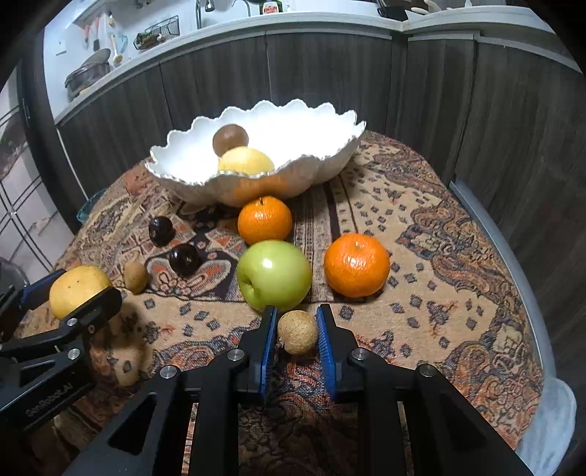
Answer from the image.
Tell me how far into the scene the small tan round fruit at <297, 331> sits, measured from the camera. Depth: 10.2 cm.
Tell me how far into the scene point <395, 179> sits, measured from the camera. Depth: 26.6 cm.
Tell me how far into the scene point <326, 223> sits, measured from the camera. Depth: 21.3 cm.
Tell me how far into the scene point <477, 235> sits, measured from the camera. Depth: 18.6 cm.
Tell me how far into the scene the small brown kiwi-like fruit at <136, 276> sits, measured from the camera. Depth: 15.9 cm.
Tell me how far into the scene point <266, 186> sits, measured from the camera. Depth: 18.4 cm.
